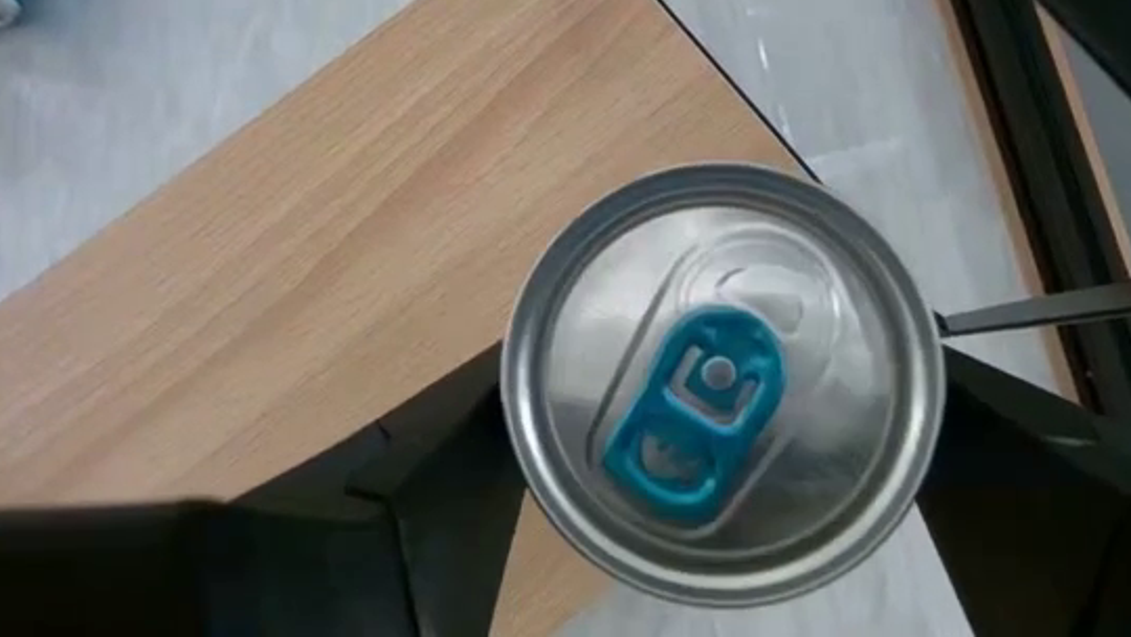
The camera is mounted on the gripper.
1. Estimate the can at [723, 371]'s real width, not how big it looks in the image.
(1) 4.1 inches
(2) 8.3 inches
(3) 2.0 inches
3
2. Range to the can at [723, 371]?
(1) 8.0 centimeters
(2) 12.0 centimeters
1
